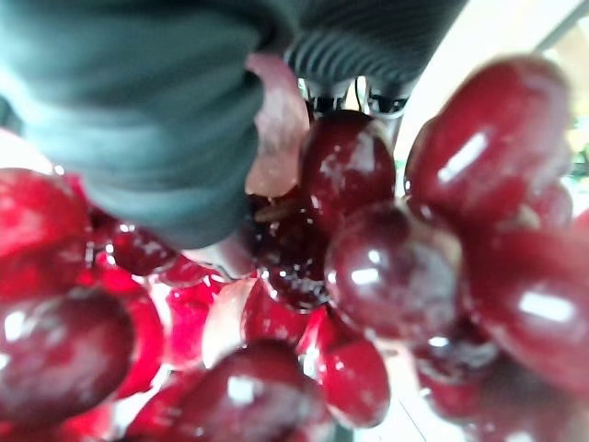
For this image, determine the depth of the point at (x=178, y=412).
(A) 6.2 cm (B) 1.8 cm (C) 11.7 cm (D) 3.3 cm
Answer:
(A) 6.2 cm
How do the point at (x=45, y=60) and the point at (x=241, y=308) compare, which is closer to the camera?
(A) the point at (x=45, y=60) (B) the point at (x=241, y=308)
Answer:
(A) the point at (x=45, y=60)
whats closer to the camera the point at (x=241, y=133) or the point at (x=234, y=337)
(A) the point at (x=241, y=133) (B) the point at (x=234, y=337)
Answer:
(A) the point at (x=241, y=133)
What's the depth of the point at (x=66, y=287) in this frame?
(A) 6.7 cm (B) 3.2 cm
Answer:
(A) 6.7 cm
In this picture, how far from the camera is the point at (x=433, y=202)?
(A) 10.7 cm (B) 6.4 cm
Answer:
(B) 6.4 cm
